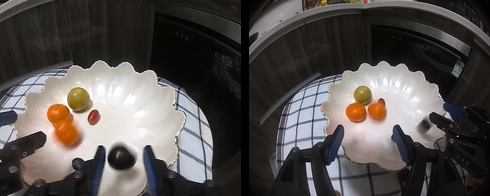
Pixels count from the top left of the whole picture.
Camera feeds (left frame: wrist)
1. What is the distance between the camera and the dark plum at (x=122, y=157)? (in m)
0.102 meters from the camera.
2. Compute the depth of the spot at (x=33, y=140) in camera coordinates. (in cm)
Approximately 11.2 centimeters.
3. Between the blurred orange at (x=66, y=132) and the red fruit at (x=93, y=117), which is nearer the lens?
The blurred orange is in front.
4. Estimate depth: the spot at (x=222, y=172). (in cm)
About 31.2 centimeters.
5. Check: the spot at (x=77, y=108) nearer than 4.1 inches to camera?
no
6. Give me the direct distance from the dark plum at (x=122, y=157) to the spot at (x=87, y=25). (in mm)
roughly 581 millimeters
